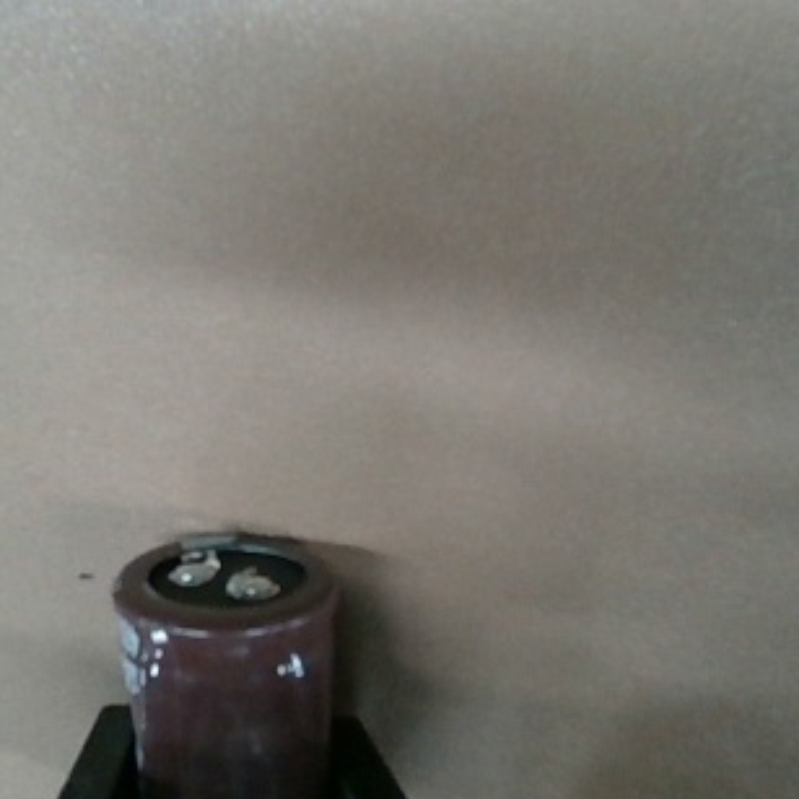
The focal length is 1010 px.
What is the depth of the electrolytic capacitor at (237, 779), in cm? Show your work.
Physical size ≈ 2.5 cm
Edges: (141, 779), (330, 779)
Size in pixels = 330 - 141 = 189 px
Depth = focal length · physical size / size in pixels = 1010 · 2.5 / 189 = 13.4 cm
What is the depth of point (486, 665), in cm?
14.8
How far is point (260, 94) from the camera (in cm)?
12.7
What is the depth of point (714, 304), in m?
0.126
